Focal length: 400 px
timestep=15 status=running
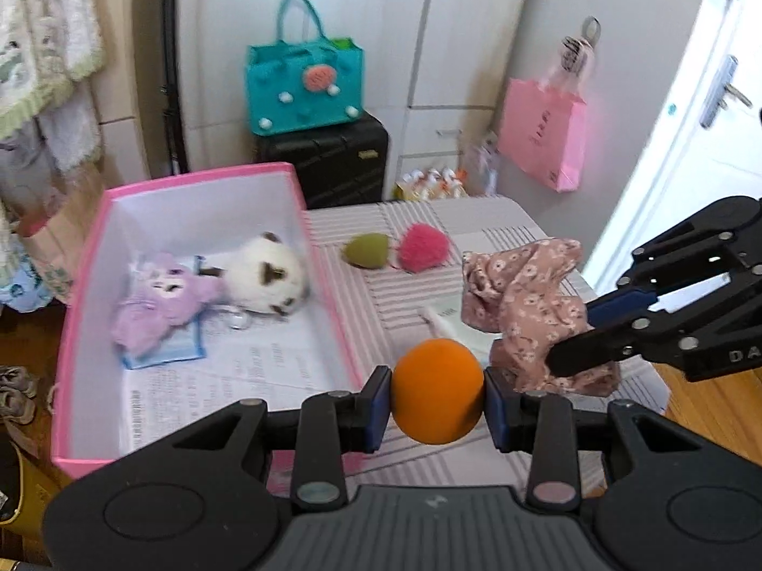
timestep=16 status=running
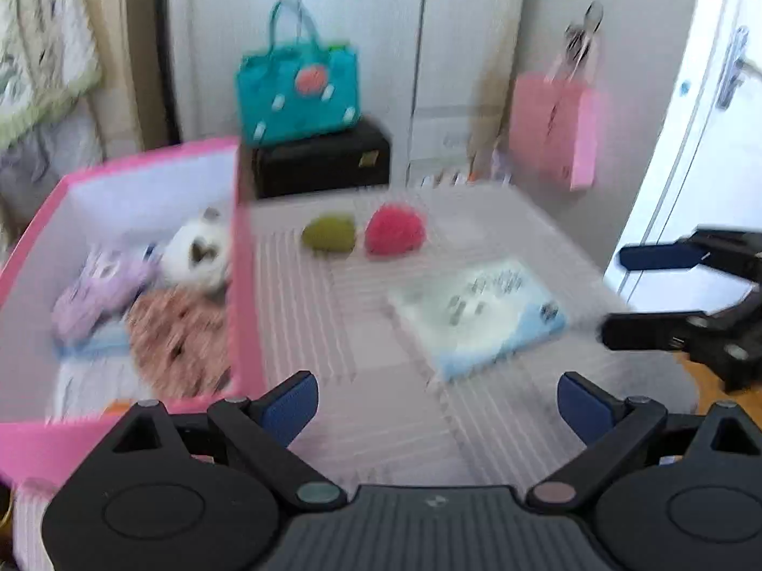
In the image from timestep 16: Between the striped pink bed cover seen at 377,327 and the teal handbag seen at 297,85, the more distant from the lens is the teal handbag.
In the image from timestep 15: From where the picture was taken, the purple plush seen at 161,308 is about 29.0 cm away.
